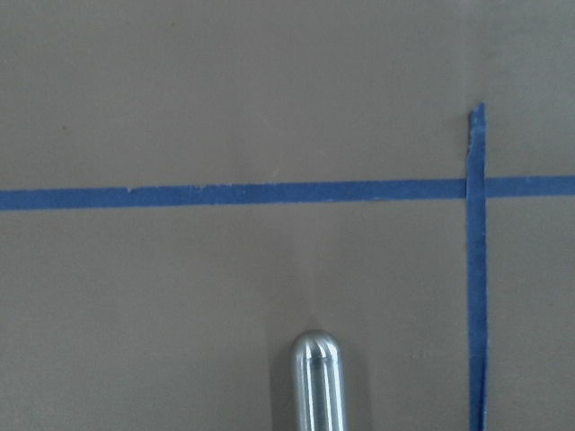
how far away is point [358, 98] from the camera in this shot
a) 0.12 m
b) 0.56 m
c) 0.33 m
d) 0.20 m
d)
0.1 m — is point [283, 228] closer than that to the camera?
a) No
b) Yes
a)
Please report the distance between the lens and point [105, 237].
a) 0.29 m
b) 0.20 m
b)
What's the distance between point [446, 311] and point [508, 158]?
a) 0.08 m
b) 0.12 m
a)
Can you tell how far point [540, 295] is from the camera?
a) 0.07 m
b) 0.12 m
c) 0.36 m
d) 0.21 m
d)
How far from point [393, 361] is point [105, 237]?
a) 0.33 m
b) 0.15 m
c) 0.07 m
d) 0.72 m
b)
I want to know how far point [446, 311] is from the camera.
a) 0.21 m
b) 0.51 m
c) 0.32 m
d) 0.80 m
a)
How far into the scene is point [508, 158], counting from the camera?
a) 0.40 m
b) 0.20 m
b)
